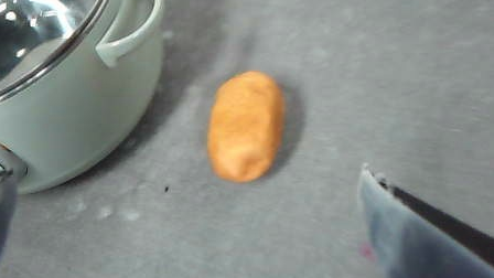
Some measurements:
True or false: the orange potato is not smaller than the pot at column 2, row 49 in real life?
False.

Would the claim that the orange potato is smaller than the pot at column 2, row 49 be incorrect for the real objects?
No.

